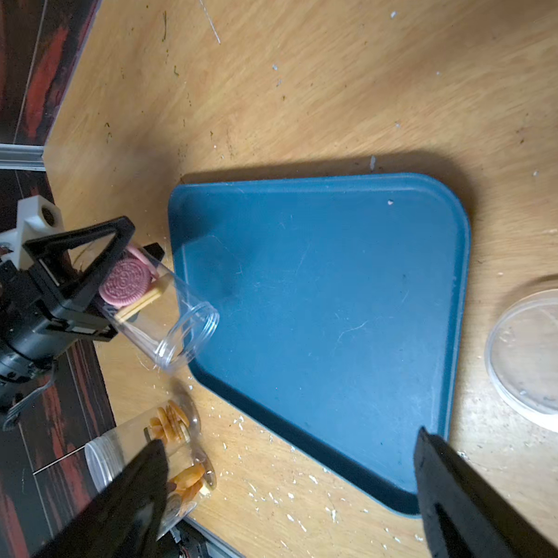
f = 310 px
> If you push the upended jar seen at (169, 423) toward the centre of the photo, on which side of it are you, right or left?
left
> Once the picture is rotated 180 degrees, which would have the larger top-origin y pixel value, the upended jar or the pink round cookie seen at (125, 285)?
the pink round cookie
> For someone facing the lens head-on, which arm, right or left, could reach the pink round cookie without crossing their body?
right
